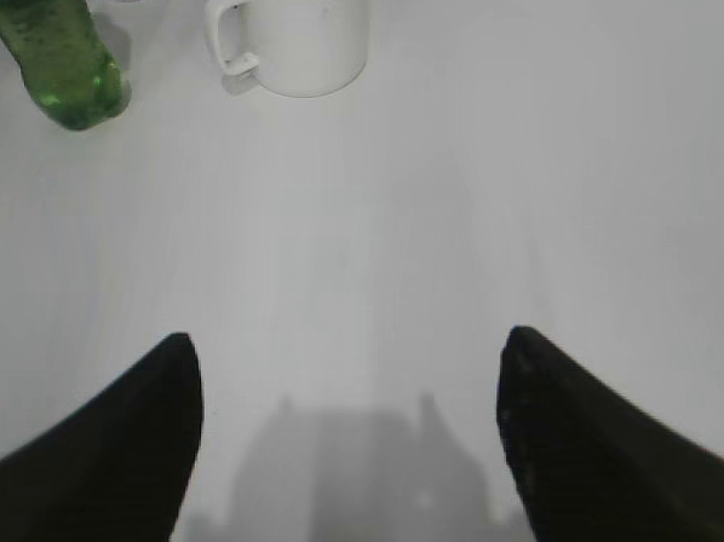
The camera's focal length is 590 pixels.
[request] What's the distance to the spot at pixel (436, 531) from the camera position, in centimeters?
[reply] 25.2 centimeters
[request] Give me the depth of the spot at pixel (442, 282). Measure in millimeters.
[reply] 318 millimeters
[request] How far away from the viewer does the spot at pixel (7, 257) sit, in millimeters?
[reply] 341 millimeters
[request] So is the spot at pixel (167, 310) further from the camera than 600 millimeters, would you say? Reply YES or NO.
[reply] NO
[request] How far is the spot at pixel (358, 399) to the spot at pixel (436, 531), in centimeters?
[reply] 6.6 centimeters
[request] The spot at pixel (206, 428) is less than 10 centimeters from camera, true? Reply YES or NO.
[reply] NO
